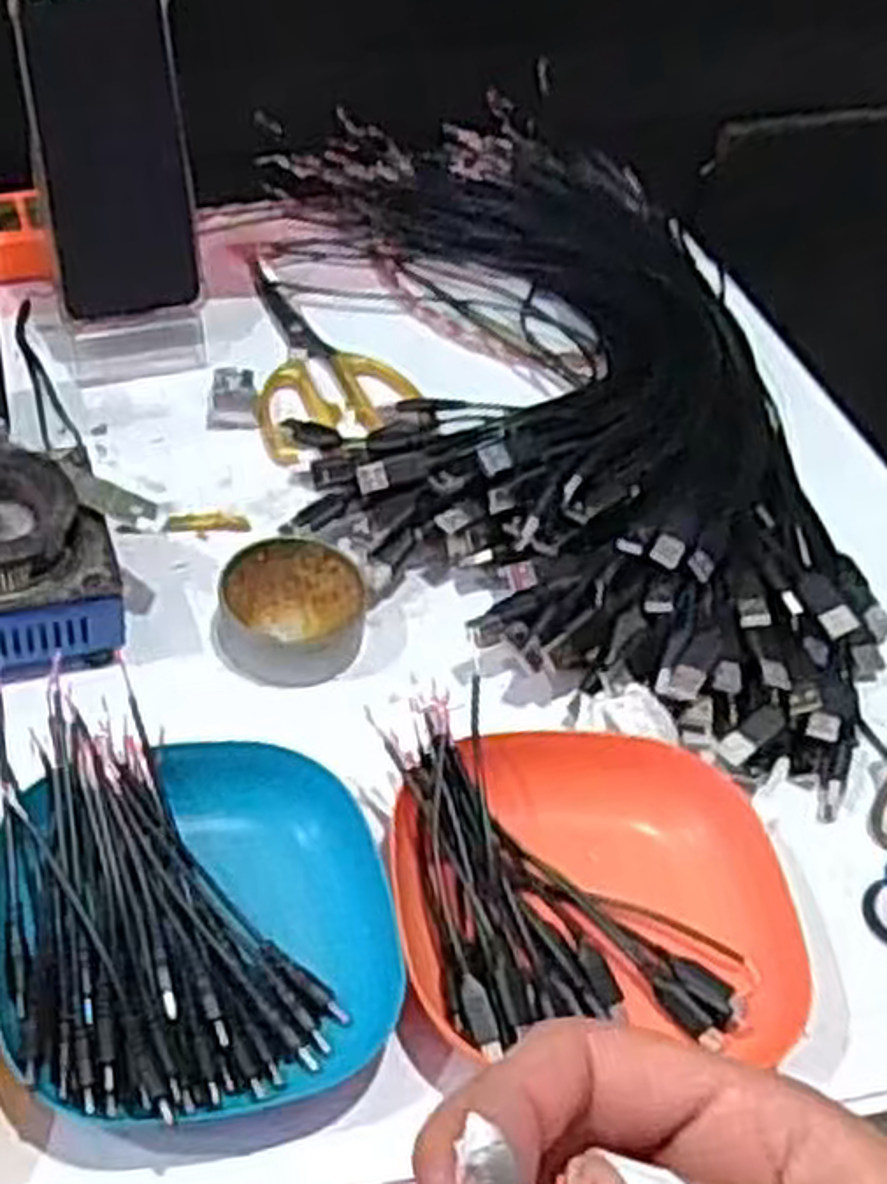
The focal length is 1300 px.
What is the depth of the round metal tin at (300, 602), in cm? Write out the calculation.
Endpoints: (216, 612), (367, 612)
Actual size ~ 6.6 cm
Size in pixels = 367 - 216 = 151 px
Distance from the camera = focal length * actual size / size in pixels = 1300 * 6.6 / 151 = 56.8 cm
